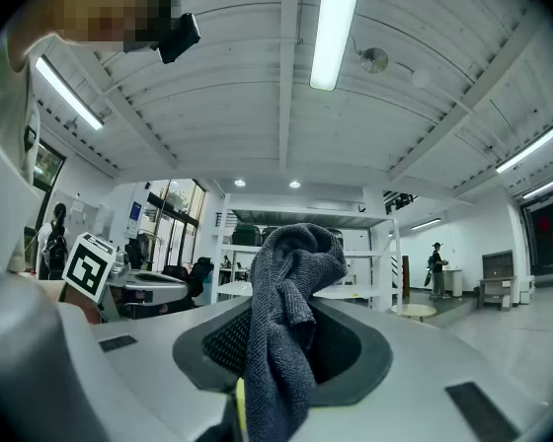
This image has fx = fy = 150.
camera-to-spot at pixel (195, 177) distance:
2.51 m
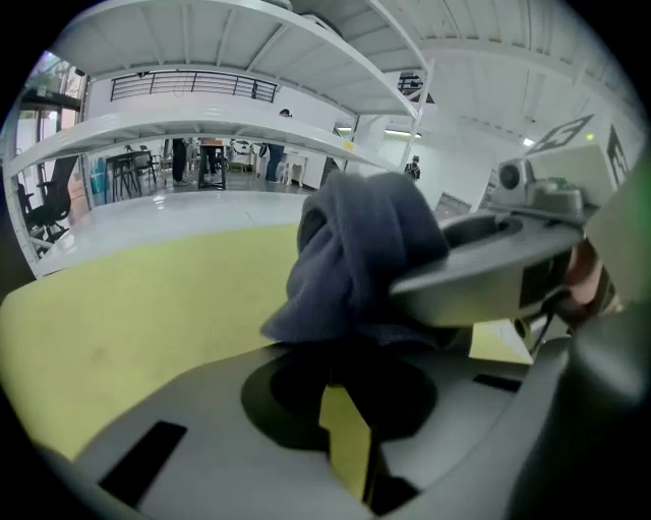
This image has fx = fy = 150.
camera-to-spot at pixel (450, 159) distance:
3.07 m
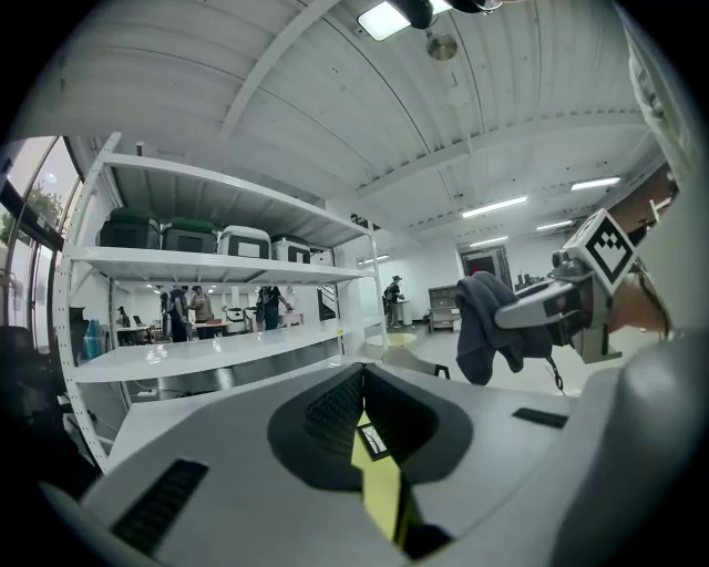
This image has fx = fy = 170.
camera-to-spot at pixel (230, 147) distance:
1.10 m
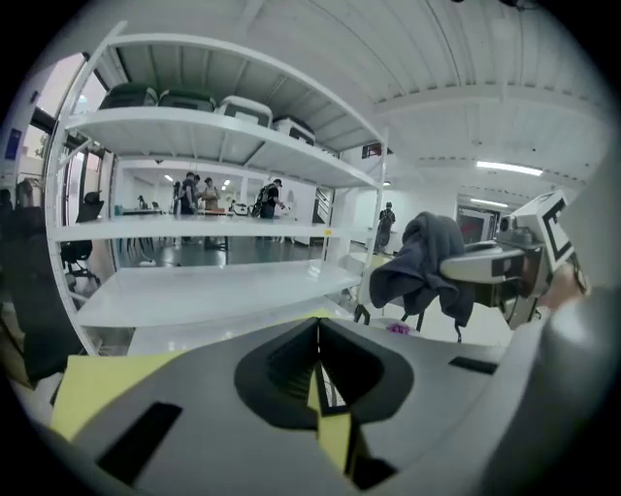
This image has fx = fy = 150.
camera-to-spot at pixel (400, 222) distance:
4.33 m
